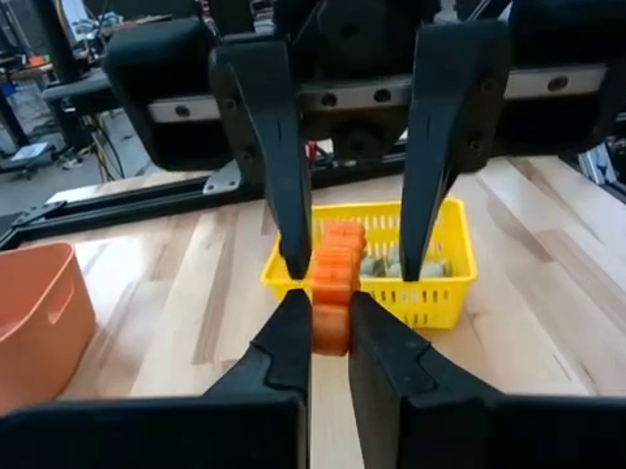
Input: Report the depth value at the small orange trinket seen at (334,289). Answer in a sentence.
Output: The distance from the camera to the small orange trinket seen at (334,289) is 10.2 cm.
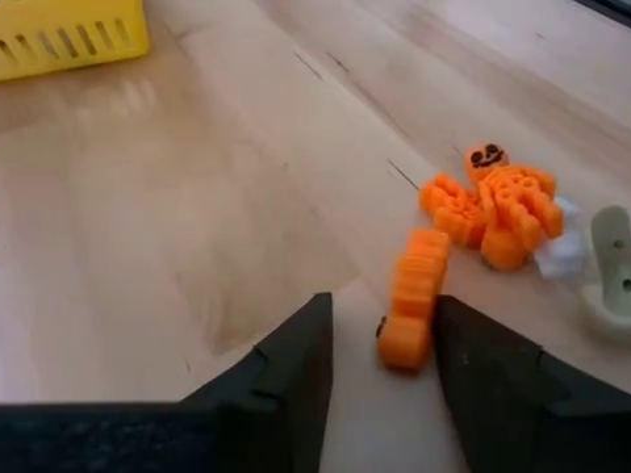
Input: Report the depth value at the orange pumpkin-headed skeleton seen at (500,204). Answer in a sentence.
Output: The distance from the camera to the orange pumpkin-headed skeleton seen at (500,204) is 10.5 cm.
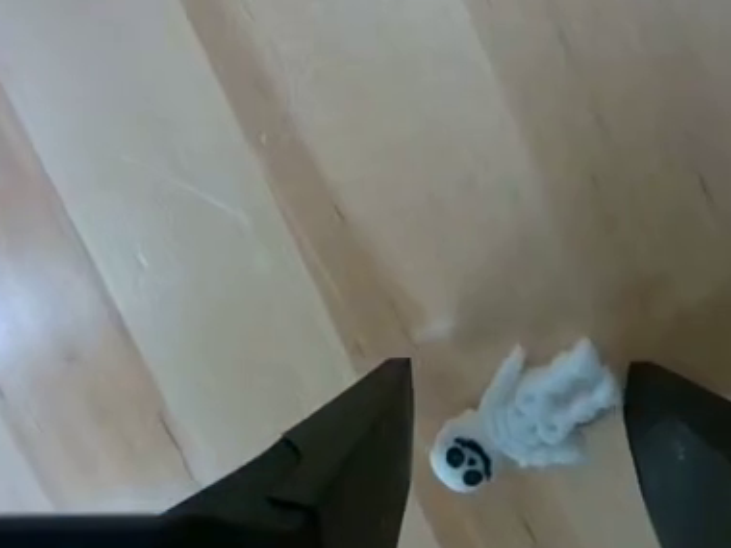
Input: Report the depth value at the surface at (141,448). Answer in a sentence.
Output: The distance from the camera to the surface at (141,448) is 14.4 cm.
